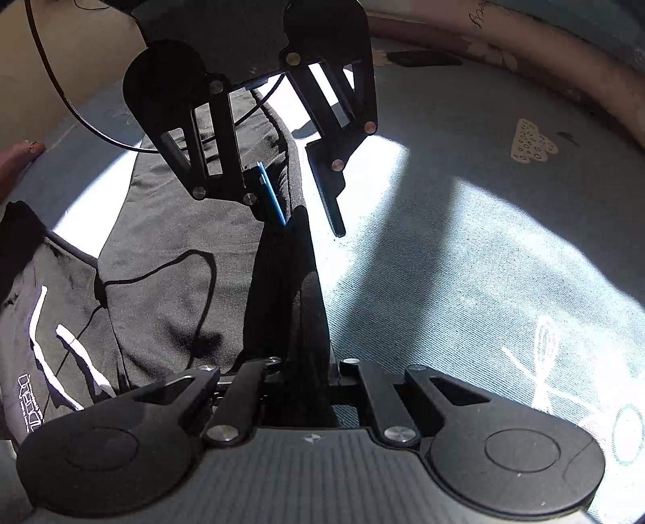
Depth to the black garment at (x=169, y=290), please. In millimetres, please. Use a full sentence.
Looking through the camera, the black garment at (x=169, y=290) is about 235 mm away.
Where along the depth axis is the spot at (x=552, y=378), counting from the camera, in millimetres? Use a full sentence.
Relative to the camera, the spot at (x=552, y=378) sits at a depth of 148 mm.
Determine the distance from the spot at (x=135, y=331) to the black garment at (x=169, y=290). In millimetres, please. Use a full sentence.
The actual distance between the spot at (x=135, y=331) and the black garment at (x=169, y=290) is close to 48 mm.
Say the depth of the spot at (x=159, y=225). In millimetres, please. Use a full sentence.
The spot at (x=159, y=225) appears at a camera distance of 284 mm.
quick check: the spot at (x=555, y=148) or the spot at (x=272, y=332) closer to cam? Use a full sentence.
The spot at (x=555, y=148) and the spot at (x=272, y=332) differ in depth, and the closer of them is the spot at (x=272, y=332).
